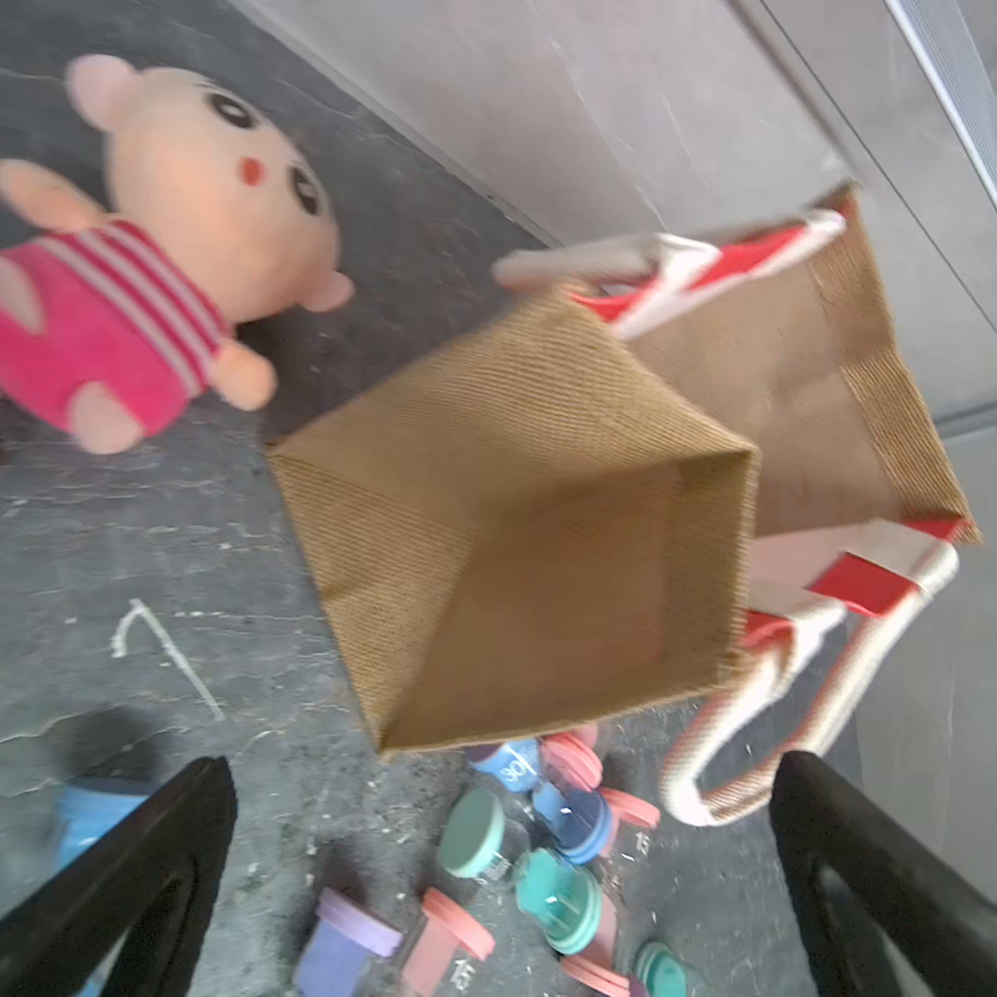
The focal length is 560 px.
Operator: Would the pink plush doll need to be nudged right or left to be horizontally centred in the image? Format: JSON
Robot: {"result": "right"}
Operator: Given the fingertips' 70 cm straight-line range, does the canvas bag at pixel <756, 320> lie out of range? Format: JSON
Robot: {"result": false}
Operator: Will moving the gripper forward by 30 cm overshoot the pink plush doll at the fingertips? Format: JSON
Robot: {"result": true}
